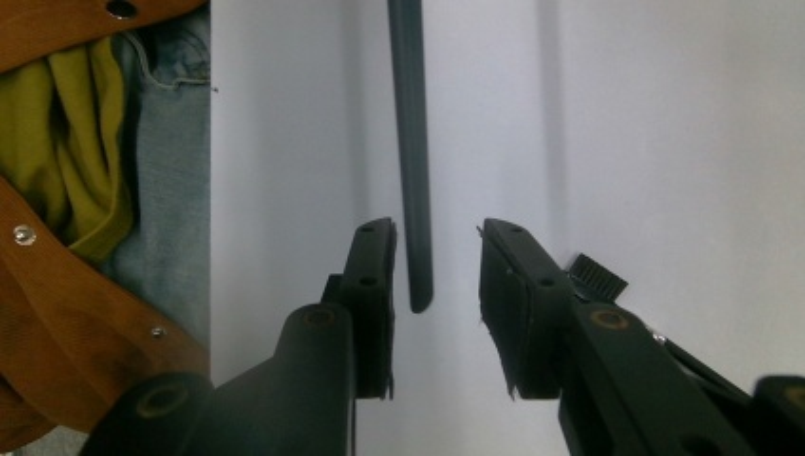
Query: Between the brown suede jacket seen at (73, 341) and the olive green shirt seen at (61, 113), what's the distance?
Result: around 127 mm
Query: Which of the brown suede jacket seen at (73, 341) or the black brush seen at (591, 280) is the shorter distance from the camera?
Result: the black brush
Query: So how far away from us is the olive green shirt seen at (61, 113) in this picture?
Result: around 223 mm
